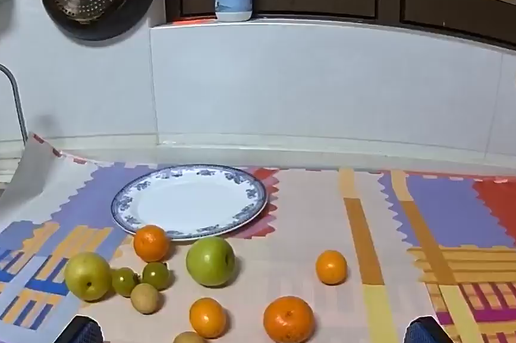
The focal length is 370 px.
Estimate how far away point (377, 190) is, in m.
0.55
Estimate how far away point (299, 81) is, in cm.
54.2
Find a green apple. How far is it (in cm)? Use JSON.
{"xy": [210, 260], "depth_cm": 34.2}
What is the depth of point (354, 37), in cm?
49.6
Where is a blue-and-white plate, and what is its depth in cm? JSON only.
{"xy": [194, 201], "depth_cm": 51.9}
